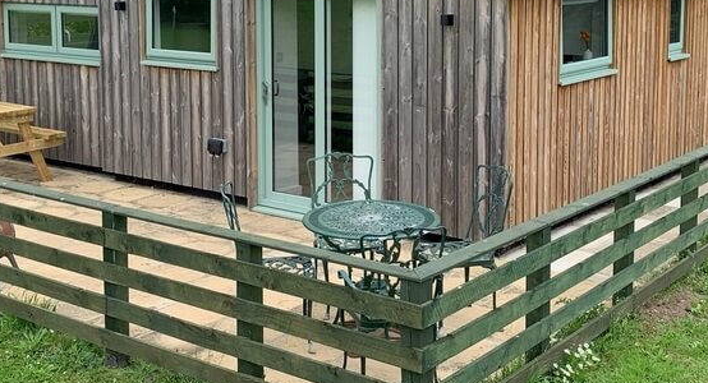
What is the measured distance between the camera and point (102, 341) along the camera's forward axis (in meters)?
5.43

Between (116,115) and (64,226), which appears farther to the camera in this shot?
(116,115)

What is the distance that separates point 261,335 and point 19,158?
741 cm

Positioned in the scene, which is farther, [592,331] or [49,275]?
[49,275]

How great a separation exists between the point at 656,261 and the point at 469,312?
118cm

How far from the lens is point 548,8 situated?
24.7 feet

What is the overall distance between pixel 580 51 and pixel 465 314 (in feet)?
9.92

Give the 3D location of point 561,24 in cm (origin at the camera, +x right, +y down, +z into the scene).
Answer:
(159, -128, 773)

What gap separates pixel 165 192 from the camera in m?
9.64

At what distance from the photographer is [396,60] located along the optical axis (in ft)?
25.2

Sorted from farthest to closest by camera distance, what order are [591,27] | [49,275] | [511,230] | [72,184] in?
1. [72,184]
2. [591,27]
3. [49,275]
4. [511,230]

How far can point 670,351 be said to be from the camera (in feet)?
18.2

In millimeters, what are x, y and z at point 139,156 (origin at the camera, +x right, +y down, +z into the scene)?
(-2093, -345, 9876)

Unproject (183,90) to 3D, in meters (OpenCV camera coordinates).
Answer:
(-1.58, -0.94, 9.33)

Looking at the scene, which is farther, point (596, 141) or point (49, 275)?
point (596, 141)

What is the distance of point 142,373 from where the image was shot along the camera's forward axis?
5.29m

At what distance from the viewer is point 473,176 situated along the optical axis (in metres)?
7.42

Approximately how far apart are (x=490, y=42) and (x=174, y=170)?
3695mm

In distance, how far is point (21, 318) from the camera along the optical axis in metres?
5.95

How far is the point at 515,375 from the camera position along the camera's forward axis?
4.81 m

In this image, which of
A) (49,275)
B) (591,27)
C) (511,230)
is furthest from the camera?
(591,27)

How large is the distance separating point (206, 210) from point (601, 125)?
3.47m

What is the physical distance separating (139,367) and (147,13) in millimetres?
5037
